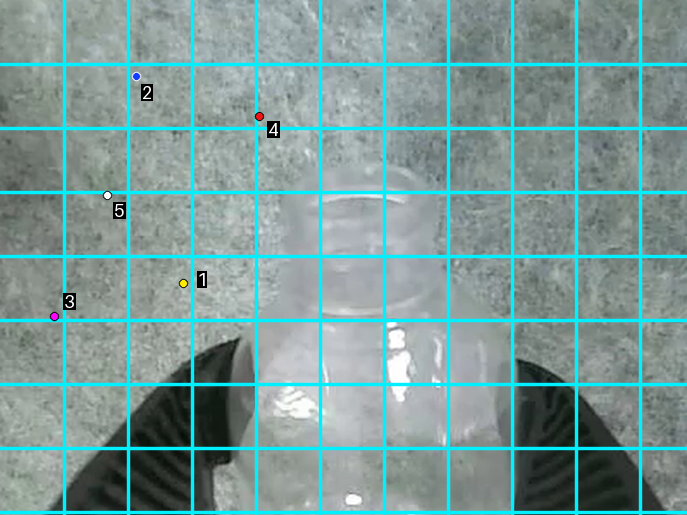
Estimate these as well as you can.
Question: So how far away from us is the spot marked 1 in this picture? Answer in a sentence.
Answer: It's about 19.4 centimeters away.

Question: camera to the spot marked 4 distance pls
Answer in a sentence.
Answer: The depth is 18.8 centimeters.

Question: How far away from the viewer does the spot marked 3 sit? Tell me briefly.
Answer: 19.9 centimeters or so.

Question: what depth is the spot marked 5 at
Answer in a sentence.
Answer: It's 19.4 centimeters away.

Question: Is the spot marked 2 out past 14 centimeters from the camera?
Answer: Yes

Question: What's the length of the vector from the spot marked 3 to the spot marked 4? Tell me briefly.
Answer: Approximately 7.1 centimeters.

